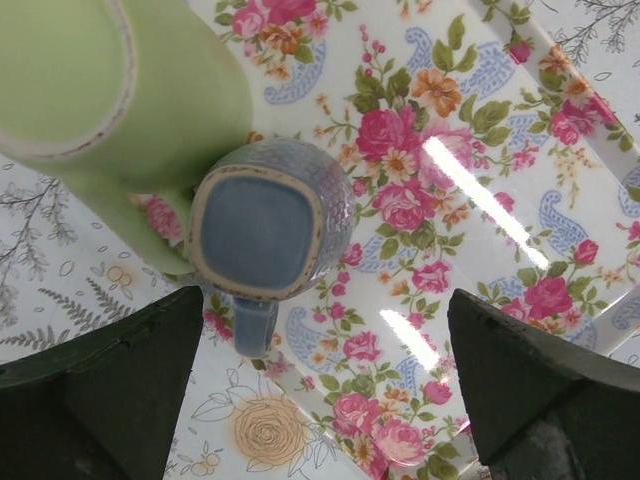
With 2.3 centimetres more along my pointing direction, would I still be short of the mug located at (272, 214)? Write 1 for yes and 0 for no.

0

is it lined up with the mug located at (272, 214) within 1 centimetre or not
Write 1 for yes and 0 for no.

0

Measure the sideways offset of the floral tray located at (519, 209) from the jaws.

Right 10.1 centimetres.

What's the forward offset of the floral tray located at (519, 209) from the fingertips along the tool axis?

7.5 centimetres.

